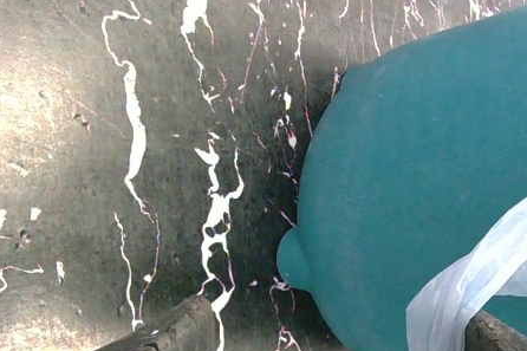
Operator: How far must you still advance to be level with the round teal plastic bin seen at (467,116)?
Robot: 8.2 cm
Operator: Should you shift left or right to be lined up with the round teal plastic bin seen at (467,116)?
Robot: right
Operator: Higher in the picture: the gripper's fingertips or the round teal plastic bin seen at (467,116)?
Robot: the round teal plastic bin seen at (467,116)
